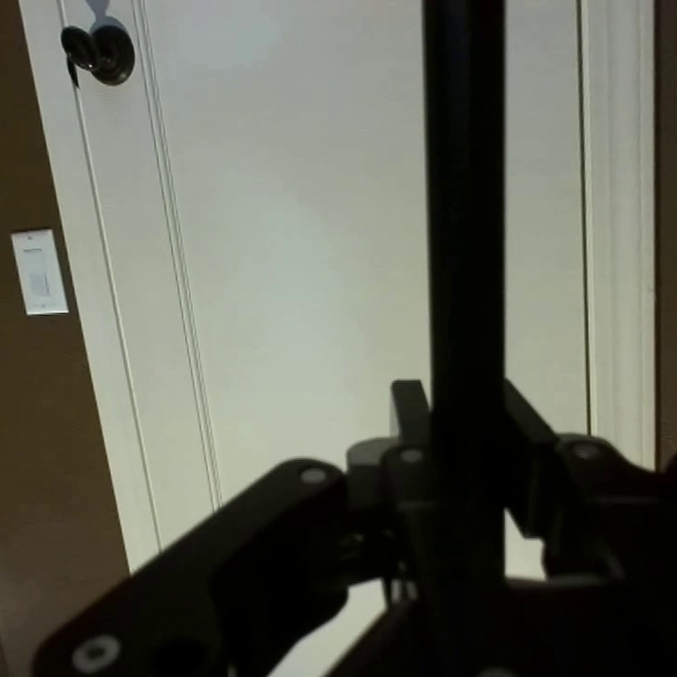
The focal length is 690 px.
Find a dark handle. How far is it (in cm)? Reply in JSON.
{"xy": [100, 50], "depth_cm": 82.1}
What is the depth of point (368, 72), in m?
0.726
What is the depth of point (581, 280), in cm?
68.3
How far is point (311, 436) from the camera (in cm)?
86.3
